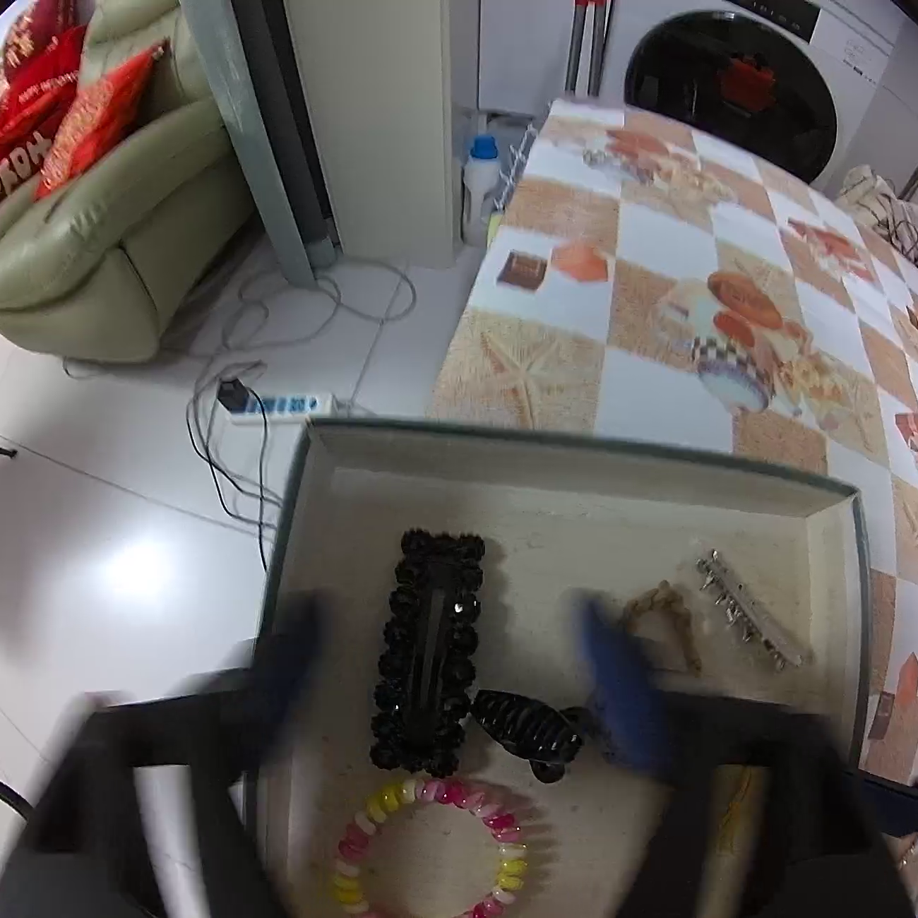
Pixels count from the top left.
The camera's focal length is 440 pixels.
**Does the width of the black beaded hair clip @ column 428, row 635 exceed 1.1 centimeters? (yes/no)**
yes

**i need the depth for the black beaded hair clip @ column 428, row 635
In cm, please. Roughly is fine. Just the number.**
13

